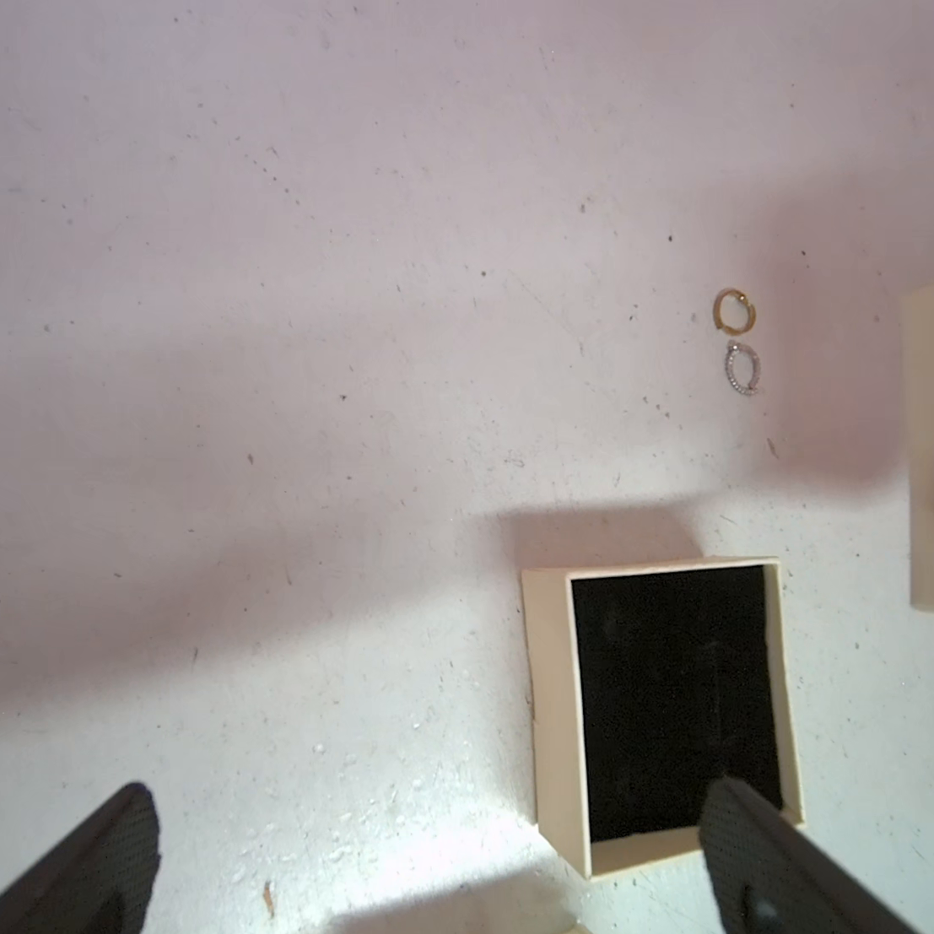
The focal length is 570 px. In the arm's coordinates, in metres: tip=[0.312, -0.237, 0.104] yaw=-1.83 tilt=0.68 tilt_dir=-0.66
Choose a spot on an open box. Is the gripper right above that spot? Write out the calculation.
Open box: at (550, 701)
Going straight down, the gripper lands at: (343, 712)
Offset right in the image: about 0.064 m
Offset up in the image: about 0.003 m
Image right, in the arm's axes = (cos(yaw), sin(yaw)) = (cos(-1.83), sin(-1.83)) = (-0.256, -0.967)
Image up, in the arm's axes = (-sin(yaw), cos(yaw)) = (0.967, -0.256)
Move = offset right * image right + offset up * image up = 0.064 * (-0.256, -0.967) + 0.003 * (0.967, -0.256) = (-0.013, -0.063) m
Goal = tip + move = (0.312, -0.237) + (-0.013, -0.063) = (0.299, -0.300) m
Length of the move = sqrt((-0.013)^2 + (-0.063)^2) = 0.064 m
Lined up (within 0.02 m)? 0.064 >= 0.02, so no
